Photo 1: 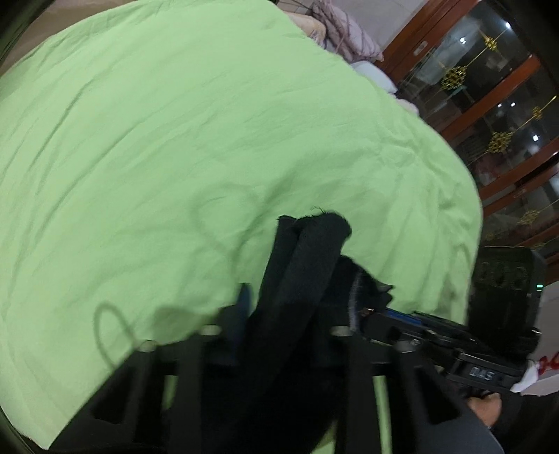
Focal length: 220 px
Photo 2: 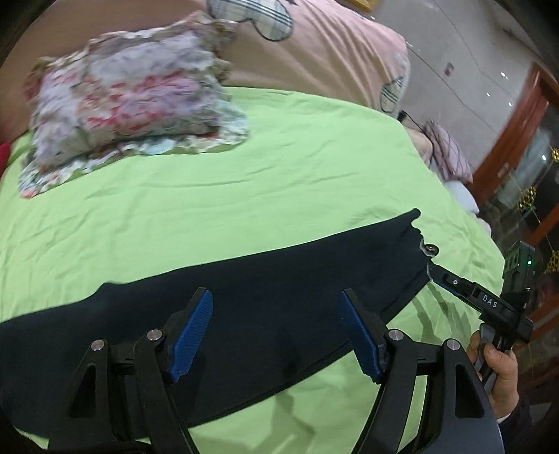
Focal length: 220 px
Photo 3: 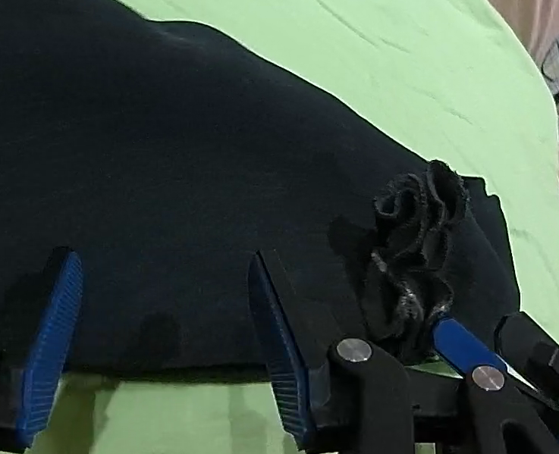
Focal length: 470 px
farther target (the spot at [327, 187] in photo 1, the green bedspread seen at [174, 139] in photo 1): The spot at [327, 187] in photo 1
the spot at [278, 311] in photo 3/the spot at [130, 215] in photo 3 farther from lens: The spot at [130, 215] in photo 3
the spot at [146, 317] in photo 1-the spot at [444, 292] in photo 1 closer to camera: The spot at [146, 317] in photo 1
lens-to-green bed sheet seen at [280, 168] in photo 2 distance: 0.356 m
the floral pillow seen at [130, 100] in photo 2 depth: 0.251 m
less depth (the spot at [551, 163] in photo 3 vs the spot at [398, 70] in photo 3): The spot at [398, 70] in photo 3
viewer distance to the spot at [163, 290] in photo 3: 0.155 m
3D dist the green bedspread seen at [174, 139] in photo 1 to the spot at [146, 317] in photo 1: 0.125 m
